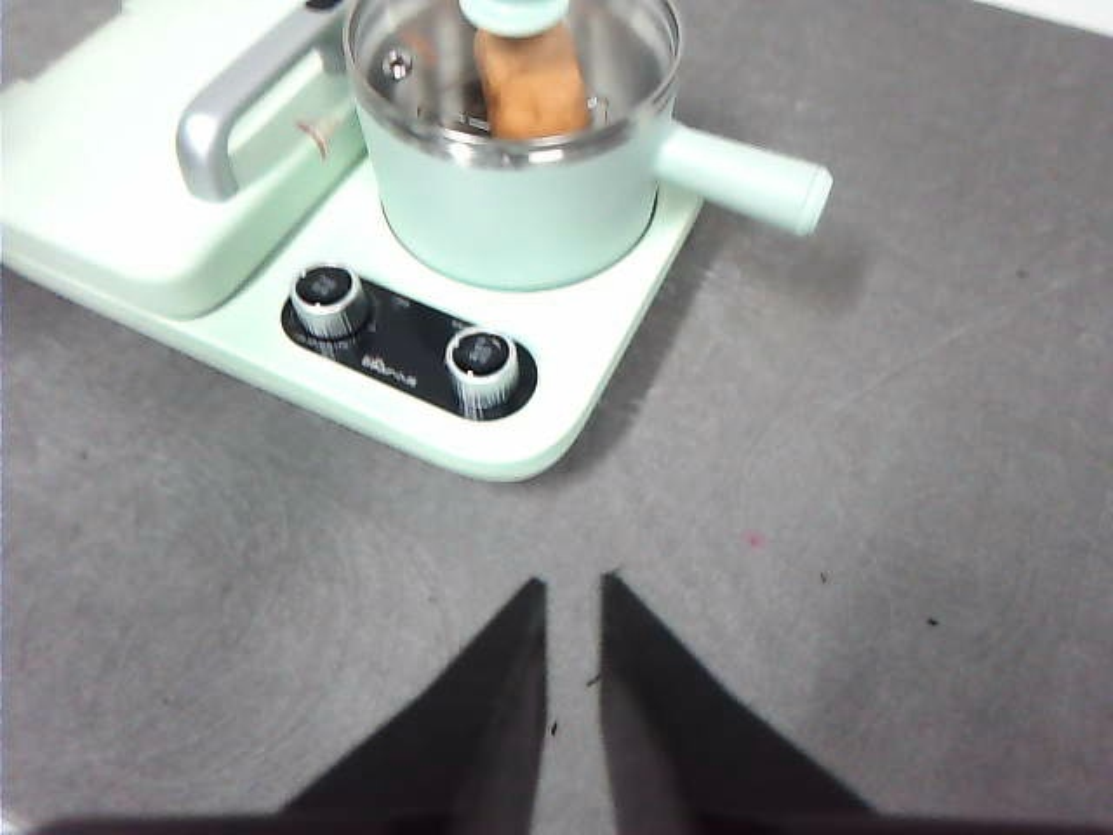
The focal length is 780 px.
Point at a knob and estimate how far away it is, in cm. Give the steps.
Location: (331, 303)
Endpoints: (313, 267), (347, 335)
Apparent size = √((347 - 313)² + (335 - 267)²) = 76 px
Actual size ≈ 3.7 cm
Distance from the camera = focal length · actual size / apparent size = 780 · 3.7 / 76 = 38.0 cm
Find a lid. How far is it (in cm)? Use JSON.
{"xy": [98, 213], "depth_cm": 37.7}
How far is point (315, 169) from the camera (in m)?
0.415
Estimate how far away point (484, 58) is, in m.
0.366
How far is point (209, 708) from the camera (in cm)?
34.5
